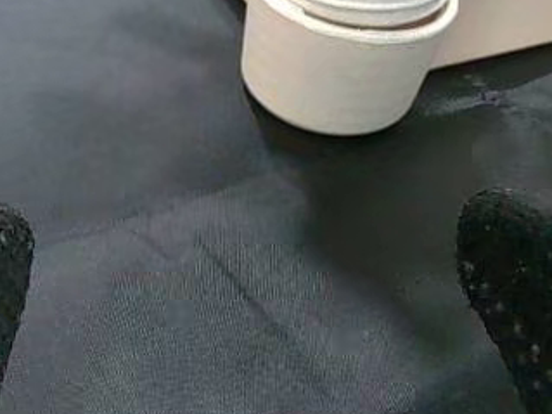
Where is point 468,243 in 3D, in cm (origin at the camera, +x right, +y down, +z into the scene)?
(2.8, 0.5, 10.5)

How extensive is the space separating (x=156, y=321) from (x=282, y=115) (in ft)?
0.26

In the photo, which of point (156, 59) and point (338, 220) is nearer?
point (338, 220)

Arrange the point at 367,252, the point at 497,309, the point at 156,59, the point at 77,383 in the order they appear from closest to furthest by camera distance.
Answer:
the point at 497,309 → the point at 77,383 → the point at 367,252 → the point at 156,59

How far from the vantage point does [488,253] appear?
100mm

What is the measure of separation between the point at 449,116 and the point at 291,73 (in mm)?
56

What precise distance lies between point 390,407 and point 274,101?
9.3cm

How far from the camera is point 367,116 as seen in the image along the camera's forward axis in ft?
0.68

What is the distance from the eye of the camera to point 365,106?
20.2 centimetres

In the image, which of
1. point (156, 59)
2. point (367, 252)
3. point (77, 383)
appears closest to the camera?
point (77, 383)

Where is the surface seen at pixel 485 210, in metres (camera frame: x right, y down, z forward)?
(0.029, 0.000, 0.101)

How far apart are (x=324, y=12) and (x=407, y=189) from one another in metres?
0.06

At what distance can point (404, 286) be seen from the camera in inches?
7.20

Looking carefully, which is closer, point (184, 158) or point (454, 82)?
point (184, 158)

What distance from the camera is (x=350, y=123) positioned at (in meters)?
0.21

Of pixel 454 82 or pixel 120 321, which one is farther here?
pixel 454 82

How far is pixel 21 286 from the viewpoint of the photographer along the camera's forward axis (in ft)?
0.30

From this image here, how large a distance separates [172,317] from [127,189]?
4.1 centimetres

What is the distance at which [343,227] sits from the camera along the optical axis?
0.19 meters

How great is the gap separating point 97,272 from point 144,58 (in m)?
0.08

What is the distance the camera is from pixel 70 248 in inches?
6.79

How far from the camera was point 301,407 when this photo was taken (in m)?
0.16

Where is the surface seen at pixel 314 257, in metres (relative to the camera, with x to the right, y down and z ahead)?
(0.010, 0.013, 0.184)
